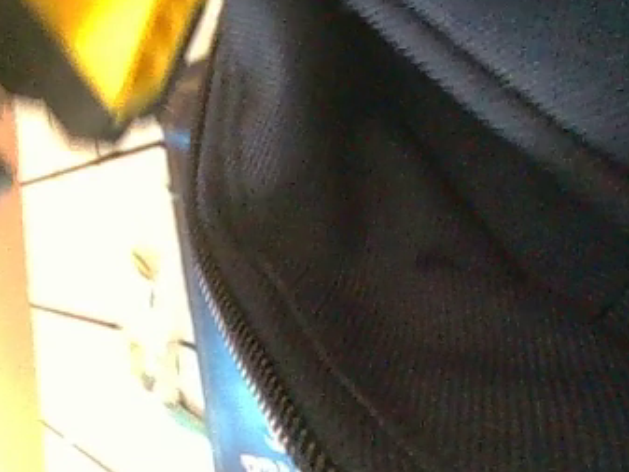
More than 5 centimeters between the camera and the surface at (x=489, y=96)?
yep
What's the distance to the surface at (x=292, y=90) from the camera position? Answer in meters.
0.107 meters
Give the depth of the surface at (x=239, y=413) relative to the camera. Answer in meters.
0.288 meters
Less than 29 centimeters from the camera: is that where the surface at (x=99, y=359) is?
nope
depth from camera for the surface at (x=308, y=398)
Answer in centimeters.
8.2 centimeters
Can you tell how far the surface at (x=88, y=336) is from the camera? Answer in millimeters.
506 millimeters
